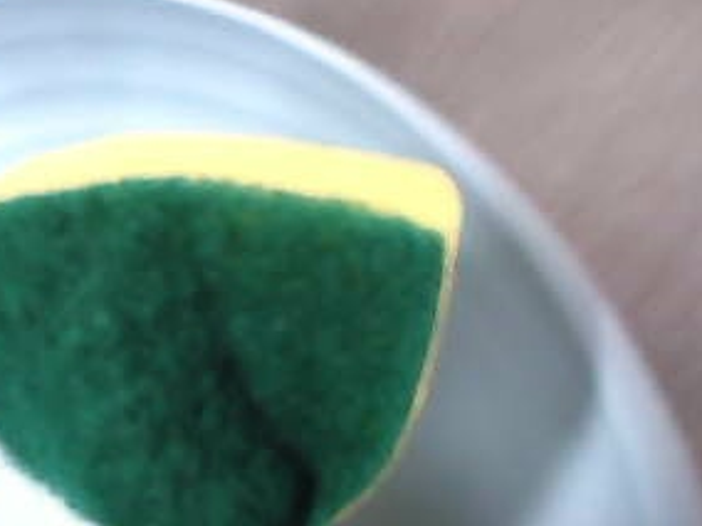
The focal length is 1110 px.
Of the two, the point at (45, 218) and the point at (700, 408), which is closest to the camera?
In the depth comparison of the point at (45, 218) and the point at (700, 408), the closer one is the point at (45, 218).
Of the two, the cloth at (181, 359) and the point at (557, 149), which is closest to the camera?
In the depth comparison of the cloth at (181, 359) and the point at (557, 149), the closer one is the cloth at (181, 359).
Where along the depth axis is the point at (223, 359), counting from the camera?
Seen from the camera, the point at (223, 359) lies at a depth of 11.5 centimeters.
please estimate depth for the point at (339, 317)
The camera sees the point at (339, 317) at a depth of 12.2 centimeters.
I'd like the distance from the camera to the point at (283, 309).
The camera is separated from the point at (283, 309) by 11.9 centimeters.
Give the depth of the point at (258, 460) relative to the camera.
From where the picture was taken, the point at (258, 460) is about 11.4 centimeters away.
